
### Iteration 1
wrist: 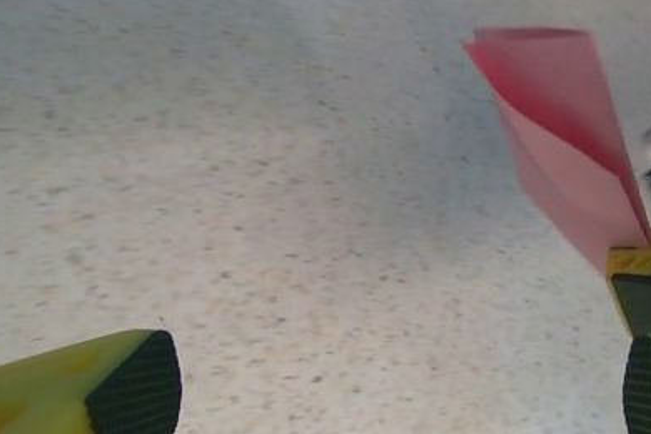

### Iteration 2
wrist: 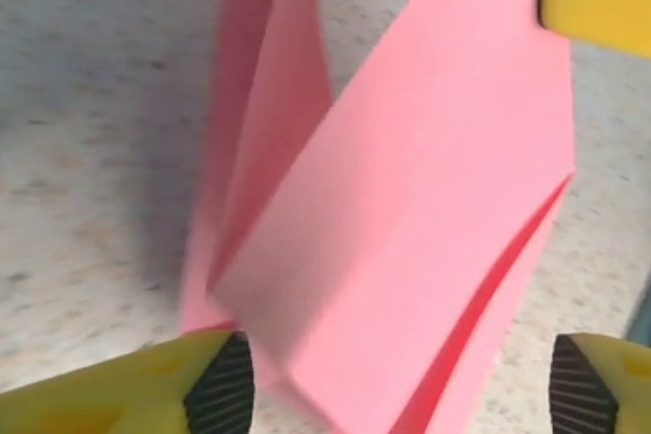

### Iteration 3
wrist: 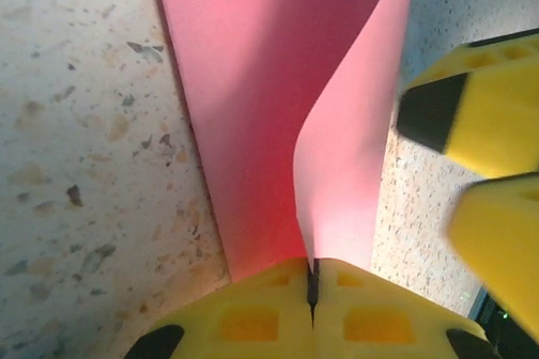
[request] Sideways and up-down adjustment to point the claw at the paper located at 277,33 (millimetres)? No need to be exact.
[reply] 8 millimeters left; 51 millimeters up
